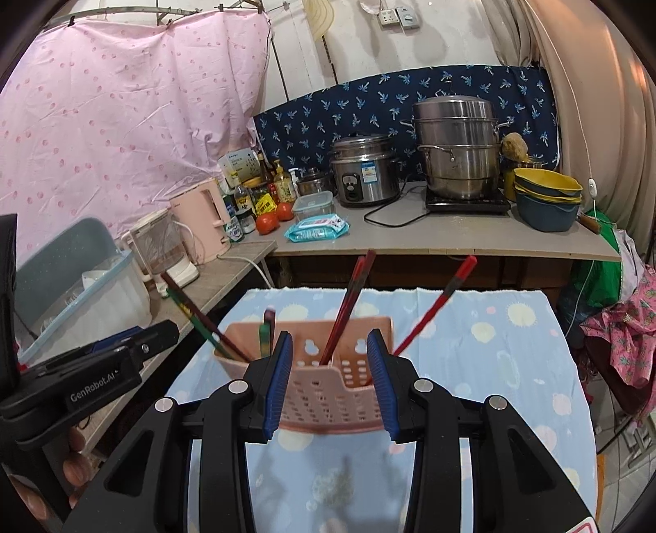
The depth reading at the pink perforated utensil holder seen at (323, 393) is 23.5 cm.
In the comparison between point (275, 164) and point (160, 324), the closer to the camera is point (160, 324).
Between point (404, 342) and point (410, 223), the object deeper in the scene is point (410, 223).
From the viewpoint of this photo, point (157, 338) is 13.1 cm away.
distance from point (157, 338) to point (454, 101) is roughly 80.0 cm
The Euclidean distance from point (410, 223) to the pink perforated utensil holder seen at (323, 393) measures 60.8 cm.
